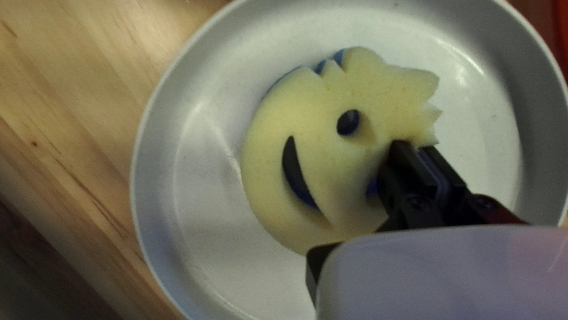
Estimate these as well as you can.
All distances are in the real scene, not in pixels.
est. distance the point at (276,106) to the point at (316,195) ... 0.05 meters
front-most of the point at (370,108), the point at (409,205) ... the point at (409,205)
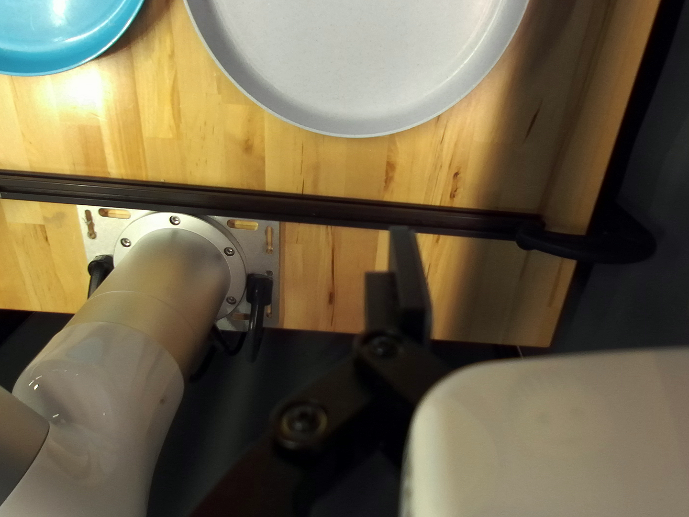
est. distance the point at (444,319) to the point at (624,120) ... 0.24 meters
front-most of the point at (457,264), the point at (619,91) ... the point at (619,91)
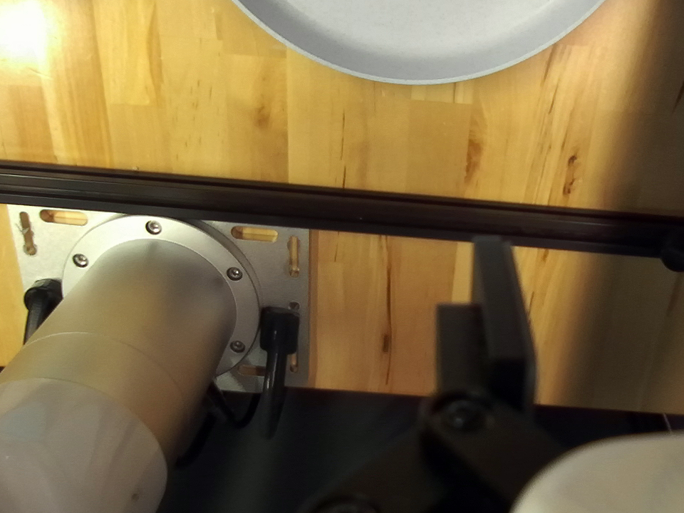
est. distance the point at (127,176) to the point at (149,16) ... 0.10 meters
